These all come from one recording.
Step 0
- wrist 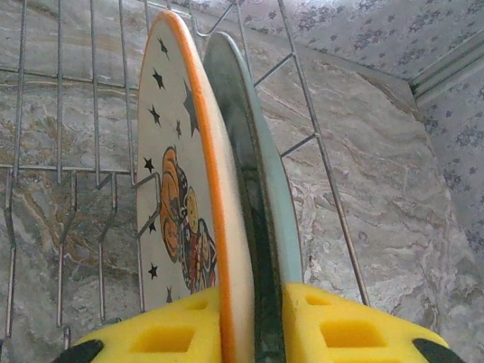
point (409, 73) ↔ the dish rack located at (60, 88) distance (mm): 603
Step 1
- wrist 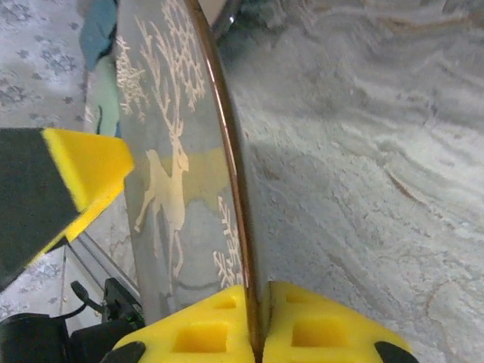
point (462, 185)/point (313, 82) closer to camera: point (462, 185)
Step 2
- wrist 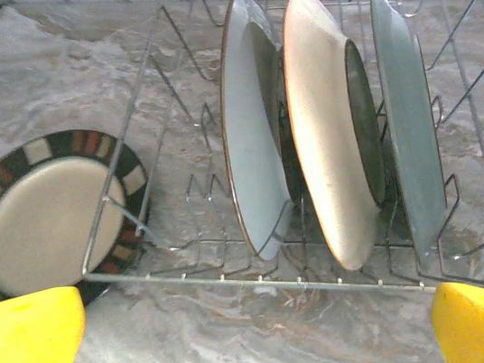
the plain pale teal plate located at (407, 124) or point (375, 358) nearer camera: plain pale teal plate located at (407, 124)
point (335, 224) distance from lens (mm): 210
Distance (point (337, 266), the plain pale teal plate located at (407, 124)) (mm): 189
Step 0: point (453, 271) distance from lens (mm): 482
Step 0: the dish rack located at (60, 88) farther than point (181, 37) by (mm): 190
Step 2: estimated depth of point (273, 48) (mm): 249
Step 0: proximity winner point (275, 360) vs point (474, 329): point (275, 360)
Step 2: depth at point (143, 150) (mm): 435
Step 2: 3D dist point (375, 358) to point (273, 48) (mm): 267
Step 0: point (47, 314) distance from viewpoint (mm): 239
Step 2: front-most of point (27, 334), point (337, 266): point (27, 334)
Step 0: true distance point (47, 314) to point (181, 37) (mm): 219
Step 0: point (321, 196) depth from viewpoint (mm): 408
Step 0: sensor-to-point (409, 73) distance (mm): 650
